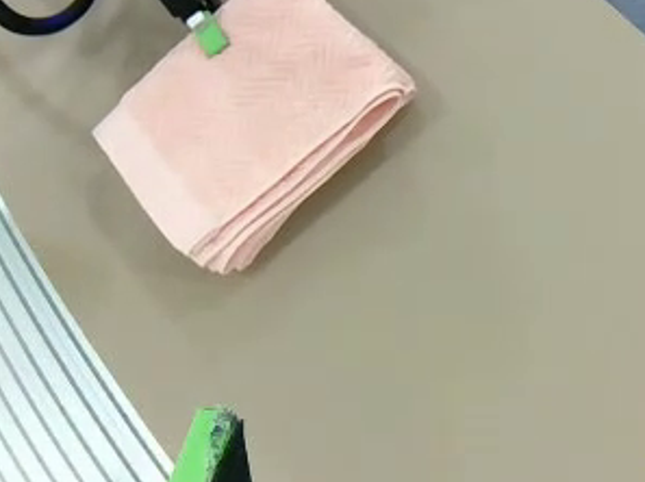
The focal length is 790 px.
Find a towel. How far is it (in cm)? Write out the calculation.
Location: (224, 140)
Opposite edges: (152, 216), (343, 19)
Size in the image = sqrt((343 - 152)^2 + (216 - 19)^2) = 274 px
Real size: about 24.5 cm
Depth = focal length * real size / size in the image = 790 * 24.5 / 274 = 70.6 cm
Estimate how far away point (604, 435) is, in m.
0.63
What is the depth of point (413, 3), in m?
0.76
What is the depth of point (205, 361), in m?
0.68
